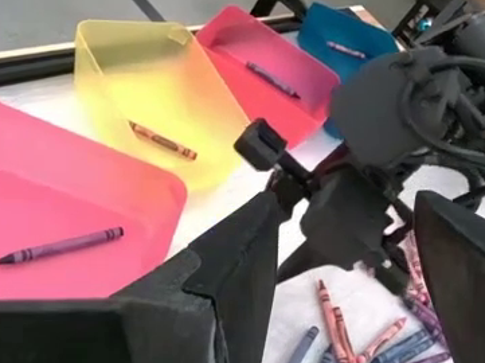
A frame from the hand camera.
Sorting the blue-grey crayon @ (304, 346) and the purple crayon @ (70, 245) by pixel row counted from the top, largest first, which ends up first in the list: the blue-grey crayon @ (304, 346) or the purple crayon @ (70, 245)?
the blue-grey crayon
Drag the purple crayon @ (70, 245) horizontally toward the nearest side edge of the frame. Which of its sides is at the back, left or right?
right
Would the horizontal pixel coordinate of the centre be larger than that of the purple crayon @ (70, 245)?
yes
